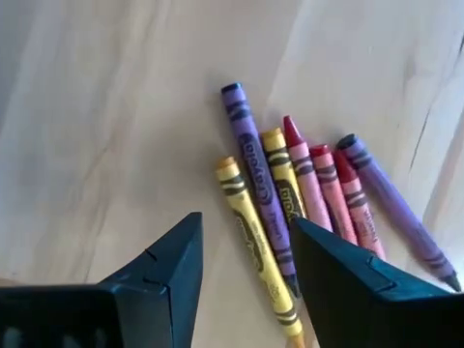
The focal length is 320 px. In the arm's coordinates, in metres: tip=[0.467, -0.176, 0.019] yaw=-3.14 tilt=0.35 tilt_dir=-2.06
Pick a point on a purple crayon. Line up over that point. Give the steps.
Purple crayon: at (233, 93)
Going straight down, the gripper lands at: (243, 218)
Error right in the image ≈ -0.005 m
Error up in the image ≈ 0.049 m
Image right, in the arm's axes = (cos(yaw), sin(yaw)) = (cos(-3.14), sin(-3.14)) = (-1.000, -0.002)
Image up, in the arm's axes = (-sin(yaw), cos(yaw)) = (0.002, -1.000)
Move = error right * image right + error up * image up = -0.005 * (-1.000, -0.002) + 0.049 * (0.002, -1.000) = (0.005, -0.049) m
Target = tip + move = (0.467, -0.176) + (0.005, -0.049) = (0.472, -0.225) m
Distance to move = sqrt(0.005^2 + (-0.049)^2) = 0.049 m
Already lined up (within 0.02 m)? 0.049 >= 0.02, so no
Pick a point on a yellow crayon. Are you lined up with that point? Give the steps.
Yellow crayon: at (229, 173)
Going straight down, the gripper lands at: (243, 218)
Error right in the image ≈ -0.006 m
Error up in the image ≈ 0.018 m
Image right, in the arm's axes = (cos(yaw), sin(yaw)) = (cos(-3.14), sin(-3.14)) = (-1.000, -0.002)
Image up, in the arm's axes = (-sin(yaw), cos(yaw)) = (0.002, -1.000)
Move = error right * image right + error up * image up = -0.006 * (-1.000, -0.002) + 0.018 * (0.002, -1.000) = (0.006, -0.018) m
Target = tip + move = (0.467, -0.176) + (0.006, -0.018) = (0.473, -0.194) m
Distance to move = sqrt(0.006^2 + (-0.018)^2) = 0.019 m
Lined up (within 0.02 m)? 0.019 < 0.02, so yes
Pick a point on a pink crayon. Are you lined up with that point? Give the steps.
Pink crayon: at (298, 145)
Going straight down, the gripper lands at: (243, 218)
Error right in the image ≈ 0.023 m
Error up in the image ≈ 0.029 m
Image right, in the arm's axes = (cos(yaw), sin(yaw)) = (cos(-3.14), sin(-3.14)) = (-1.000, -0.002)
Image up, in the arm's axes = (-sin(yaw), cos(yaw)) = (0.002, -1.000)
Move = error right * image right + error up * image up = 0.023 * (-1.000, -0.002) + 0.029 * (0.002, -1.000) = (-0.023, -0.029) m
Target = tip + move = (0.467, -0.176) + (-0.023, -0.029) = (0.444, -0.205) m
Distance to move = sqrt((-0.023)^2 + (-0.029)^2) = 0.037 m
Lined up (within 0.02 m)? 0.037 >= 0.02, so no
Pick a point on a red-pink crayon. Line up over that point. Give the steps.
Red-pink crayon: at (356, 198)
Going straight down, the gripper lands at: (243, 218)
Error right in the image ≈ 0.049 m
Error up in the image ≈ 0.007 m
Image right, in the arm's axes = (cos(yaw), sin(yaw)) = (cos(-3.14), sin(-3.14)) = (-1.000, -0.002)
Image up, in the arm's axes = (-sin(yaw), cos(yaw)) = (0.002, -1.000)
Move = error right * image right + error up * image up = 0.049 * (-1.000, -0.002) + 0.007 * (0.002, -1.000) = (-0.049, -0.007) m
Target = tip + move = (0.467, -0.176) + (-0.049, -0.007) = (0.418, -0.183) m
Distance to move = sqrt((-0.049)^2 + (-0.007)^2) = 0.049 m
Already lined up (within 0.02 m)? 0.049 >= 0.02, so no
